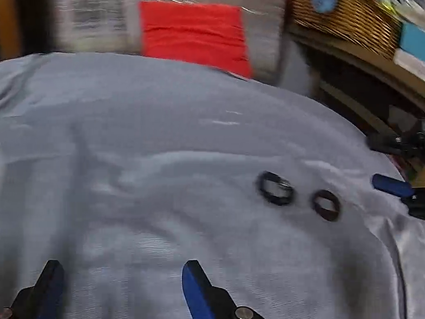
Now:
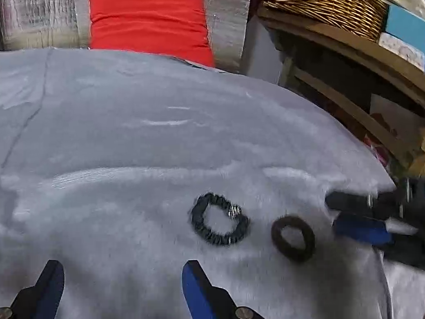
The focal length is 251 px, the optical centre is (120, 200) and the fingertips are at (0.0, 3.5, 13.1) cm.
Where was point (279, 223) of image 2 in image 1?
[315, 194]
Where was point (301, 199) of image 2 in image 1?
[330, 181]
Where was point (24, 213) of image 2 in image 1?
[128, 180]
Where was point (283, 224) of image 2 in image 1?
[318, 195]
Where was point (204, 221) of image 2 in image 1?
[264, 189]
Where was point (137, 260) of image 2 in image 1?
[223, 213]
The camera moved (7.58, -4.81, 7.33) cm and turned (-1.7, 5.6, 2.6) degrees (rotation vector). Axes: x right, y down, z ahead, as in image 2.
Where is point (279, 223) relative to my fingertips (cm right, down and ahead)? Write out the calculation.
Same point in image 1: (315, 194)
Lens distortion: too large to triangulate
Depth by eye ≈ 20.1 cm
Right of the camera ≈ 15.0 cm
Down from the camera ≈ 2.1 cm
Offset = (right, down, depth) − fingertips = (15.0, 2.1, 20.1) − (0.0, 3.5, 13.1) = (15.0, -1.4, 7.0) cm
Would closing now pinch that exact spot? no
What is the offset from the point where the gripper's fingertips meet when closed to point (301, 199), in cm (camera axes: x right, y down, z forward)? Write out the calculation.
Same point in image 1: (330, 181)
Lens distortion: too large to triangulate
Depth by eye ≈ 23.5 cm
Right of the camera ≈ 20.9 cm
Down from the camera ≈ -0.2 cm
Offset = (right, down, depth) − fingertips = (20.9, -0.2, 23.5) − (0.0, 3.5, 13.1) = (20.9, -3.7, 10.4) cm
Would closing now pinch that exact spot? no
